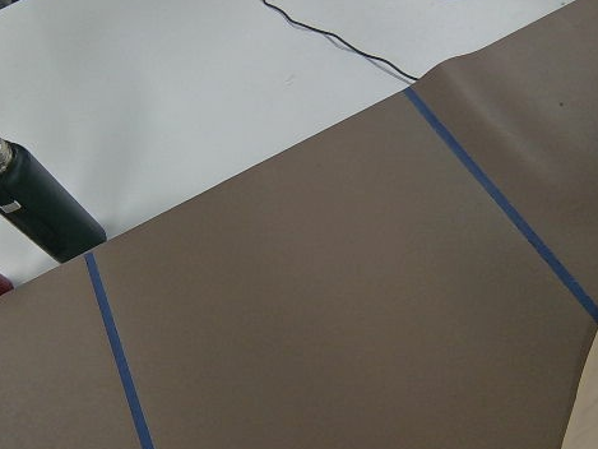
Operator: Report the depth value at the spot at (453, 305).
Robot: The spot at (453, 305) sits about 538 millimeters away.
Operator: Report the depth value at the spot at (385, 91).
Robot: The spot at (385, 91) sits about 820 millimeters away.
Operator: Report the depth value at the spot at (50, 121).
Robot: The spot at (50, 121) sits about 921 millimeters away.
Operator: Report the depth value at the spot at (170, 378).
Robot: The spot at (170, 378) sits about 557 millimeters away.
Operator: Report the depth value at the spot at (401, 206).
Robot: The spot at (401, 206) sits about 601 millimeters away.
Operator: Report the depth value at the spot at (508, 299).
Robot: The spot at (508, 299) sits about 530 millimeters away.
